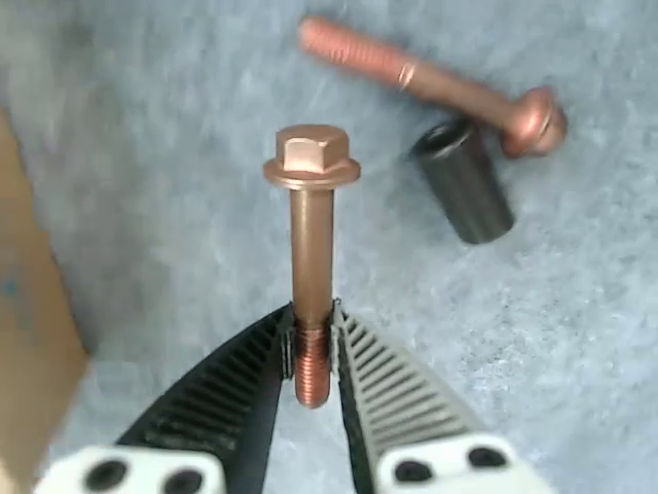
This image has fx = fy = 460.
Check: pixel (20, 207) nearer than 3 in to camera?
No
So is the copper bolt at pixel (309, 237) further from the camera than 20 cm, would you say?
No
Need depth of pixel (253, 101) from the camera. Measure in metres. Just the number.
0.124
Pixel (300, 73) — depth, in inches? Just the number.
4.8
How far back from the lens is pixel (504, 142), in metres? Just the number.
0.130
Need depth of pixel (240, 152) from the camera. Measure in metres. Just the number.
0.130
